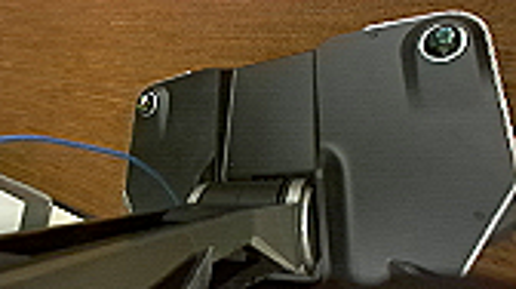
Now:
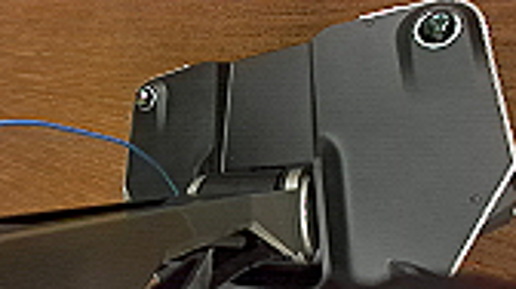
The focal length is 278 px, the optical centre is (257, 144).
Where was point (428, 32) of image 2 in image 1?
[434, 45]
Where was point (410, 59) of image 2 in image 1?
[415, 73]
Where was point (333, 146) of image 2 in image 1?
[335, 157]
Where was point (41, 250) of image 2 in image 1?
out of view
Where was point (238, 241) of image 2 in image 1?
[240, 255]
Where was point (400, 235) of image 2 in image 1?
[403, 250]
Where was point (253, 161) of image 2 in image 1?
[254, 170]
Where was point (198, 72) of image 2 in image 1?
[200, 78]
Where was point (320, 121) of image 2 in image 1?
[324, 132]
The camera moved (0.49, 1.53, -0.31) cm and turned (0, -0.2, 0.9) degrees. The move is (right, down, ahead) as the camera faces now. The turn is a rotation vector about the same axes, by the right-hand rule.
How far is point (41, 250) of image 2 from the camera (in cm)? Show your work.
Match in image 1: out of view, so can't triangulate
Depth by eye: about 10.5 cm
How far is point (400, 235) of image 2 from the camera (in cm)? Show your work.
Match in image 1: (403, 250)
Lens distortion: small
Corrected for the turn = (403, 250) rotated by (0, 0.2, -0.9) degrees = (406, 248)
Shift in y = 248 - 235 = 13 px
Pixels from centre = 248 - 144 = 104 px
Depth = (focal length * move down - pixels from centre * move ahead) / shift = (278 * 1.53 - 104 * (-0.31)) / 13 = (425.34 - (-32.24)) / 13 = 457.58 / 13 = 35.2 cm
